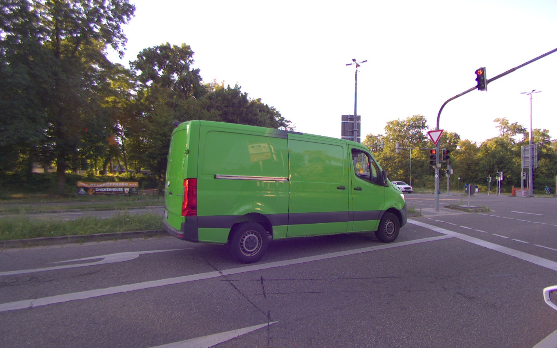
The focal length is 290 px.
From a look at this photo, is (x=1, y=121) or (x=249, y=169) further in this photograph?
(x=1, y=121)

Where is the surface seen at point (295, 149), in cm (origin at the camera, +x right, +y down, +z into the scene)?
(29, -49, 548)

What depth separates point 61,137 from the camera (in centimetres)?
1892

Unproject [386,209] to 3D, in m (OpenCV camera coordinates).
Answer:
(2.69, 0.81, 7.27)

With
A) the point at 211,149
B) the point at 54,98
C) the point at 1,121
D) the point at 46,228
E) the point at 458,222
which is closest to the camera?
the point at 211,149

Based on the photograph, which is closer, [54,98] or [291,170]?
[291,170]

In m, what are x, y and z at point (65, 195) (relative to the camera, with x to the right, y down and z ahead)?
(-14.93, 1.32, 19.80)

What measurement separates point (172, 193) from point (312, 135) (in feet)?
9.33

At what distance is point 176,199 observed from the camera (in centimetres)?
459

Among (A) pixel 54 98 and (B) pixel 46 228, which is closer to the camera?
(B) pixel 46 228

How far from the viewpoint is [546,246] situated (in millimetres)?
6399

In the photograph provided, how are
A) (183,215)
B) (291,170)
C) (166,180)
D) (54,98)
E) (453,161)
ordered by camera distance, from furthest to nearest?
(453,161) > (54,98) > (291,170) > (166,180) > (183,215)

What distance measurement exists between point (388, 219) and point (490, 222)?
18.4 ft

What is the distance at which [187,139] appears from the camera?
4.48 metres

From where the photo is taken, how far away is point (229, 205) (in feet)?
15.5

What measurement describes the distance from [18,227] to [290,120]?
64.0m

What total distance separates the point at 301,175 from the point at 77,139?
67.7 ft

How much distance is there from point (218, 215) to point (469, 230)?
753cm

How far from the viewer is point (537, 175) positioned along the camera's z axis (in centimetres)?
6134

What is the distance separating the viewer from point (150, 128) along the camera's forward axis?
74.7 feet

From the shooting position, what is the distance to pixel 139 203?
16.7 metres

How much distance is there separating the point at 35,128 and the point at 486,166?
70466 mm

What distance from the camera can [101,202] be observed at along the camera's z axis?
50.6 feet
